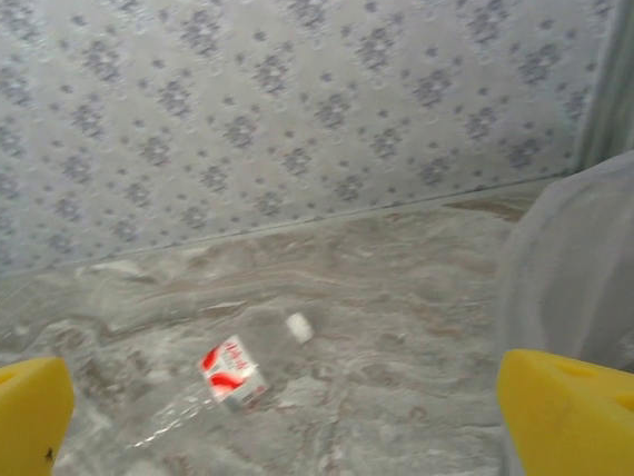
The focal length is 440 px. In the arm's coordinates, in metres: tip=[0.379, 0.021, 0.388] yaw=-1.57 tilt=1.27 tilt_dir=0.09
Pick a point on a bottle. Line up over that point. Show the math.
Bottle: at (247, 365)
Where the gripper would land: below the picture
Offset right in the picture ≈ -0.119 m
Offset up in the picture ≈ 0.168 m
Picture right, in the arm's axes = (cos(yaw), sin(yaw)) = (cos(-1.57), sin(-1.57)) = (0.001, -1.000)
Picture up, in the arm's axes = (-sin(yaw), cos(yaw)) = (1.000, 0.001)
Move = offset right × picture right + offset up × picture up = -0.119 × (0.001, -1.000) + 0.168 × (1.000, 0.001) = (0.168, 0.119) m
Target = tip + move = (0.379, 0.021) + (0.168, 0.119) = (0.547, 0.140) m
Length of the move = √(0.168² + 0.119²) = 0.206 m
Lined up already (within 0.02 m)? 0.206 ≥ 0.02, so no
